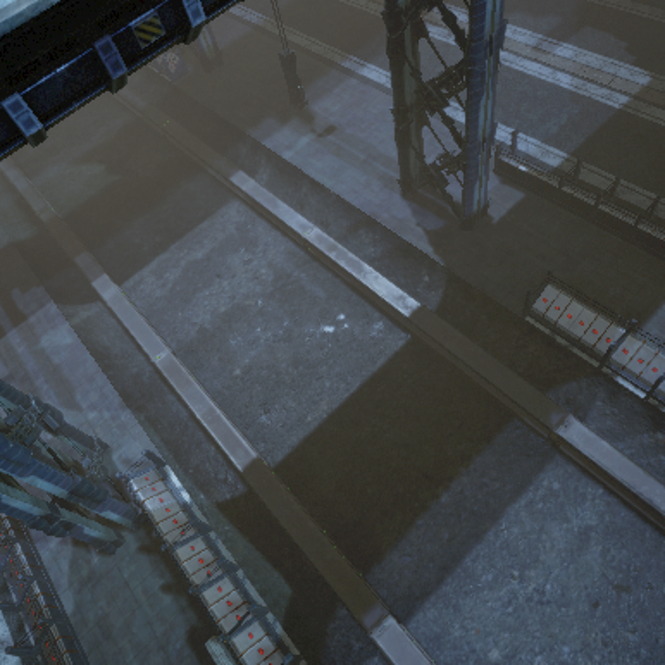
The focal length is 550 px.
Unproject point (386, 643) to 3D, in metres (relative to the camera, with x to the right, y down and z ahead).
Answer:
(1.13, 6.84, 13.18)

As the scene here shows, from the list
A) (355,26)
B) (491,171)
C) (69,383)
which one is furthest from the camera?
(355,26)

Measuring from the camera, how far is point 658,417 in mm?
14452

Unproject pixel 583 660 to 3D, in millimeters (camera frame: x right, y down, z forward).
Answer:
(5358, 7011, 13182)

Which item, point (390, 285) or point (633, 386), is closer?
point (633, 386)

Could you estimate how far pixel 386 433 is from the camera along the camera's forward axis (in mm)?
16220

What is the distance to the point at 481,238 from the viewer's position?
17.6 m

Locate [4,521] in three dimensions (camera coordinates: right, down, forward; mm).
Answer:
(-8867, 4990, 14743)

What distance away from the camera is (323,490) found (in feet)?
51.6

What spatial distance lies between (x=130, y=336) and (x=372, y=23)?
58.2 feet

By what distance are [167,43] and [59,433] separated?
1070 cm

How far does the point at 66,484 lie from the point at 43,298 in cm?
1029

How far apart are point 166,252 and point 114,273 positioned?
2.18 metres

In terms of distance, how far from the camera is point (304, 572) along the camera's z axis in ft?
48.3

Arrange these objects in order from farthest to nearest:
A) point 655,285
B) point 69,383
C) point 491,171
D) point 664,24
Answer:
point 664,24 → point 491,171 → point 69,383 → point 655,285

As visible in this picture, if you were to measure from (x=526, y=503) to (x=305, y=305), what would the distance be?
872cm

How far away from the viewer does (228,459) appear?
1636cm

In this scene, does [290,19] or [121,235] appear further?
[290,19]

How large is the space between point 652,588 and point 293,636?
8.17 metres

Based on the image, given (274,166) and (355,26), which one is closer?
(274,166)

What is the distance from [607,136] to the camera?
1877 cm

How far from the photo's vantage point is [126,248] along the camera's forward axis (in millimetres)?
21385

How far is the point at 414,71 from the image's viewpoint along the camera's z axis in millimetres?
14176
